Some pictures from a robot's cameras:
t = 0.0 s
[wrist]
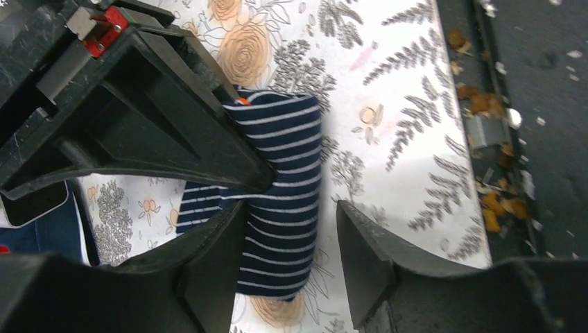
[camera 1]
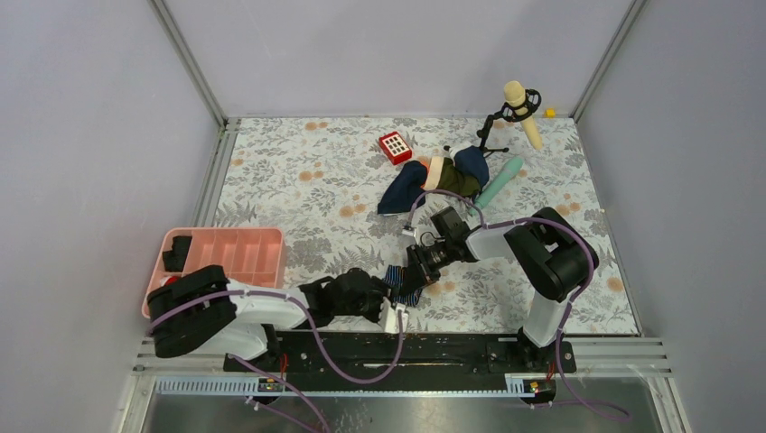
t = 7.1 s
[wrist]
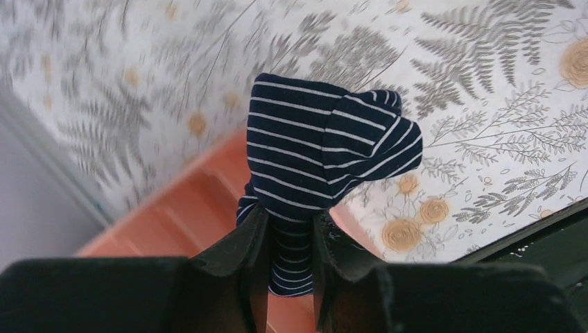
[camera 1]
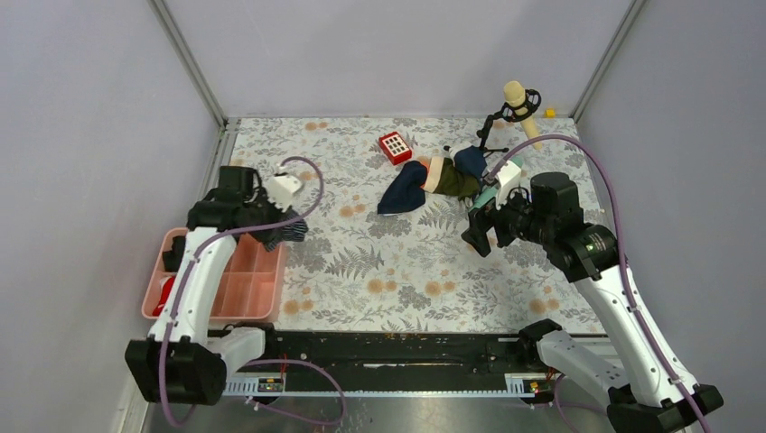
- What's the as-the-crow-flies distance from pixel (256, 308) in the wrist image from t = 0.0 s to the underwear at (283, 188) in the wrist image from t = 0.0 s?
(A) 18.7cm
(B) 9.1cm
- (B) 9.1cm
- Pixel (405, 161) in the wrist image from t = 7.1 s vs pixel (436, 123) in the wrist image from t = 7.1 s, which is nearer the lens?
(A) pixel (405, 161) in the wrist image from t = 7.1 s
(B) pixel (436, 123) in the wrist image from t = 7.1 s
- (A) pixel (405, 161) in the wrist image from t = 7.1 s
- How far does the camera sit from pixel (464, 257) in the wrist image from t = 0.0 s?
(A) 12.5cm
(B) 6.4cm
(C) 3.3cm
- (A) 12.5cm
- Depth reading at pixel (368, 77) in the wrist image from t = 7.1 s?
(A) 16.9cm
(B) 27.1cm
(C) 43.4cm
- (B) 27.1cm
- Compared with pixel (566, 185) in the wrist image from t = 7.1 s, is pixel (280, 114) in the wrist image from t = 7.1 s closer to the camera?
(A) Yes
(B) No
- (A) Yes
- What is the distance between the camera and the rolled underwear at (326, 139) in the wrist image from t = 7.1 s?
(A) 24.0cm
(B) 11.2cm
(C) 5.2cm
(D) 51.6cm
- (B) 11.2cm
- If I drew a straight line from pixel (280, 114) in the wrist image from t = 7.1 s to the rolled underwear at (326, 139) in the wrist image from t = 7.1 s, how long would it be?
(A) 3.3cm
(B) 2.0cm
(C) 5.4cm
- (B) 2.0cm
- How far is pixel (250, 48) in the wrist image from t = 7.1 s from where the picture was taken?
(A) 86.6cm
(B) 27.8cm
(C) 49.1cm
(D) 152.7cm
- (B) 27.8cm
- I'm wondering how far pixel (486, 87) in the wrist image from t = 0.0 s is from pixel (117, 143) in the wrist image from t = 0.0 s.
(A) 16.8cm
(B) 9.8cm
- (A) 16.8cm
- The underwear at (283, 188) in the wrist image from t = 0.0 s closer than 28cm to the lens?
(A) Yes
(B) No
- (A) Yes
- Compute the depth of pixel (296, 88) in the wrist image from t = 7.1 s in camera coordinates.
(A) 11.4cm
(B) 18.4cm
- (A) 11.4cm
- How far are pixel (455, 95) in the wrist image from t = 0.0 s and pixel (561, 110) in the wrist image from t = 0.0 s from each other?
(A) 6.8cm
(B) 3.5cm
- (B) 3.5cm
